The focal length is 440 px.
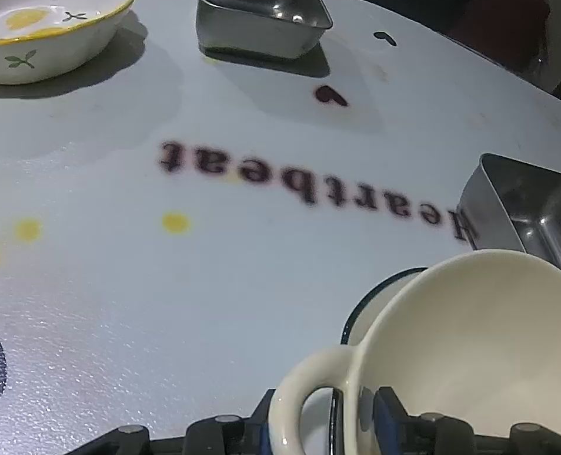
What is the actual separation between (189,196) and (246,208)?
3.2 centimetres

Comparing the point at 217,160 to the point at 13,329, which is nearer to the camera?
the point at 13,329

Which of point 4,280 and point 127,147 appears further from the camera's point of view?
point 127,147

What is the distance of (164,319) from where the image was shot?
18.7 cm

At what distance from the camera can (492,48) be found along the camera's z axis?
69.39 inches

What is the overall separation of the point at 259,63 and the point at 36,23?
180mm

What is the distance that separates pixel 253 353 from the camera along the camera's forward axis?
19.0cm

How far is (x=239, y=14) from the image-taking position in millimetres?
283

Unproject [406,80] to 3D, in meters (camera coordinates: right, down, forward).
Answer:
(0.118, -0.148, 0.401)

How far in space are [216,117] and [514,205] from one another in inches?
9.38

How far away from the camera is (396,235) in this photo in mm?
266

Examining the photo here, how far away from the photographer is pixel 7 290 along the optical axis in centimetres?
16.9

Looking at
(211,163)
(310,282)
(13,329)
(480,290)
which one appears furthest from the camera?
(211,163)

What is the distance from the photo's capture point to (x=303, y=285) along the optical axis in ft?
0.725

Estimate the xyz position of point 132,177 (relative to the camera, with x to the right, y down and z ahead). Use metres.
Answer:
(-0.080, -0.029, 0.227)

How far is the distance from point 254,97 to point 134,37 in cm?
11.0

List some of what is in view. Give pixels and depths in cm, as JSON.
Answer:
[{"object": "cream two-handled bowl", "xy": [497, 357], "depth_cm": 19.3}]

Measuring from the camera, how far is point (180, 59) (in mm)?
304
